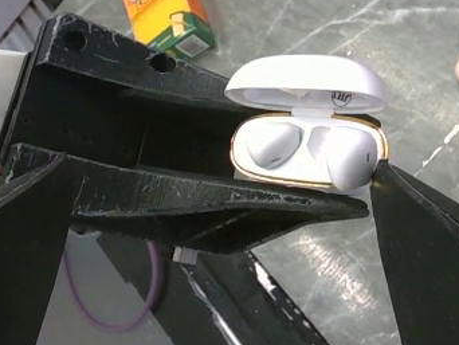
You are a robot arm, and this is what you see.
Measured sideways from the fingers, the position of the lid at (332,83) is 0.033 meters to the right.
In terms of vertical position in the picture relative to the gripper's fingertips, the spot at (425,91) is further up.
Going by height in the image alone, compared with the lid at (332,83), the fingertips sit lower.
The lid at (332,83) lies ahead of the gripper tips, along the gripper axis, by 0.025 meters.
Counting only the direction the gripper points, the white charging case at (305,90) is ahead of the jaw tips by 0.028 meters.
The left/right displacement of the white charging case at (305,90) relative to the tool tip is 0.026 meters to the right.
